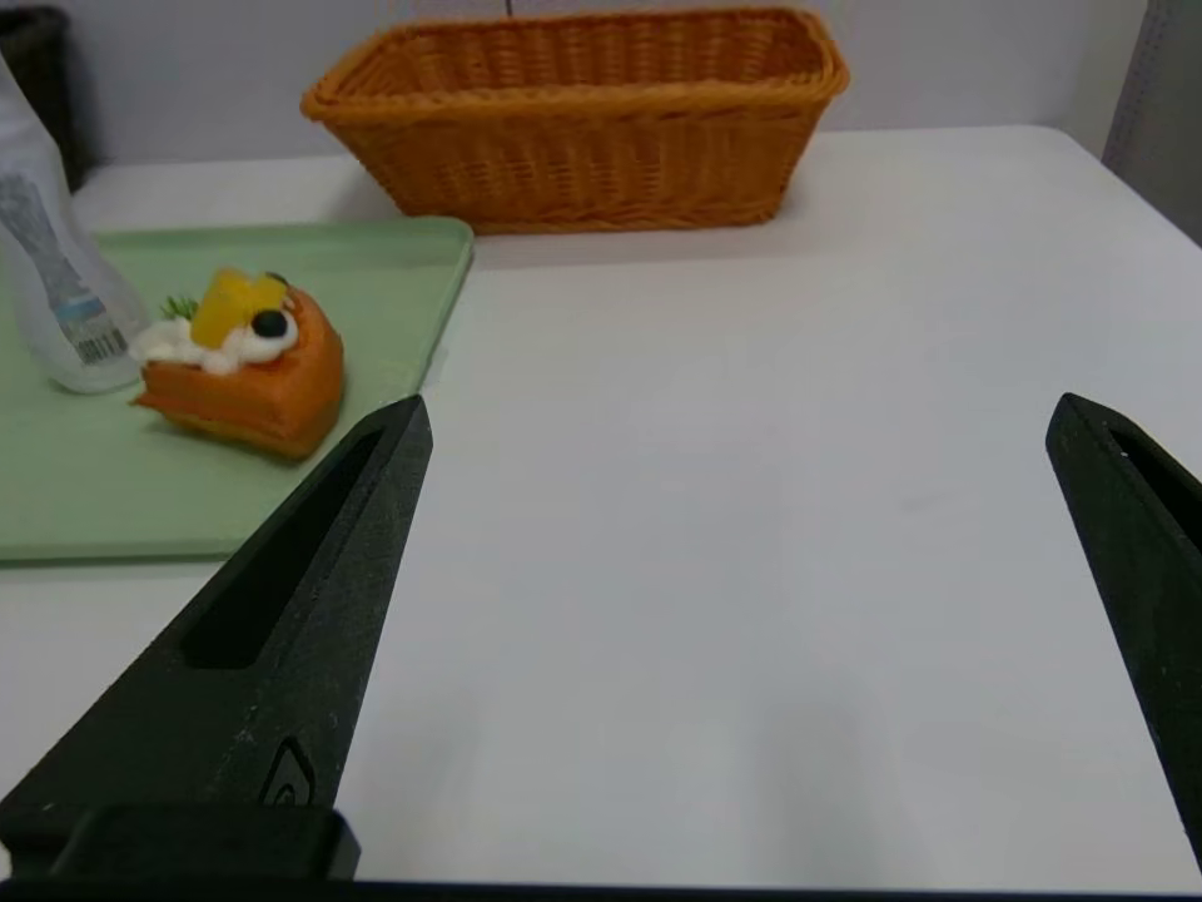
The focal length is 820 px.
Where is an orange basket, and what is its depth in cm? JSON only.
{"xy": [574, 123], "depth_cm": 41.9}
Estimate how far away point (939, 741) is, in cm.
22.0
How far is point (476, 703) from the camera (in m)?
0.235
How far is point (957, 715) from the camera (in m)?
0.226
